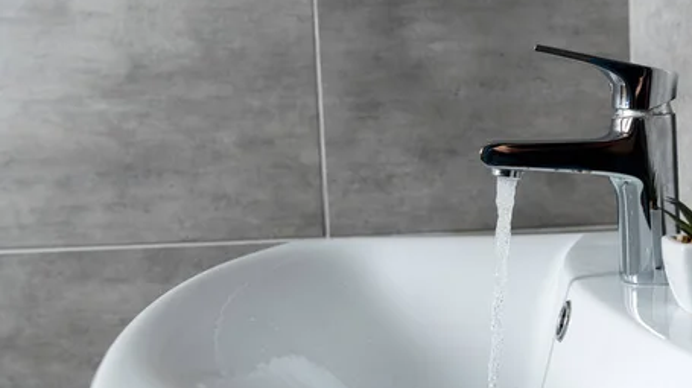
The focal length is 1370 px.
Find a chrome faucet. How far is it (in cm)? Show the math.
Position in the image: (616, 157)
Endpoints: (583, 54), (659, 282)
Span in the image = √((659 − 583)² + (282 − 54)²) = 240 px
Physical span ≈ 16.7 cm
Depth = focal length × physical span ÷ span in the image = 1370 × 16.7 ÷ 240 = 95.3 cm
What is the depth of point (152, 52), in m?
1.304
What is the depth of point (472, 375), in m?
1.029
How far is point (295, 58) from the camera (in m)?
1.305
